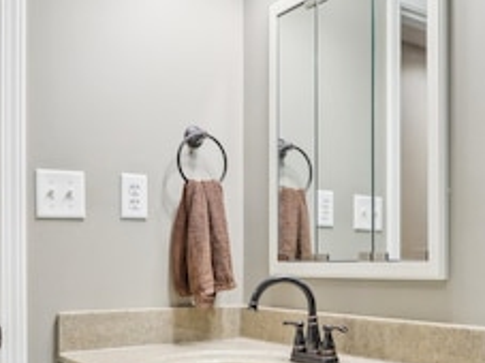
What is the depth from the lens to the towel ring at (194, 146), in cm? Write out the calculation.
Opposite edges: (188, 126), (188, 179)
Actual span parallel to the image plane ≈ 15.0 cm
Span in the image = 179 − 126 = 53 px
Focal length ≈ 630 px
Depth = focal length × actual span ÷ span in the image = 630 × 15.0 ÷ 53 = 178.3 cm
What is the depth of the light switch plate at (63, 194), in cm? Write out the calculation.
Opposite edges: (60, 169), (60, 219)
Actual span parallel to the image plane ≈ 12.4 cm
Span in the image = 219 − 169 = 50 px
Depth = focal length × actual span ÷ span in the image = 630 × 12.4 ÷ 50 = 156.2 cm
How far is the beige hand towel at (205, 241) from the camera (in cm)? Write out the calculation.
Opposite edges: (202, 180), (202, 303)
Actual span parallel to the image plane ≈ 34.2 cm
Span in the image = 303 − 180 = 123 px
Depth = focal length × actual span ÷ span in the image = 630 × 34.2 ÷ 123 = 175.2 cm
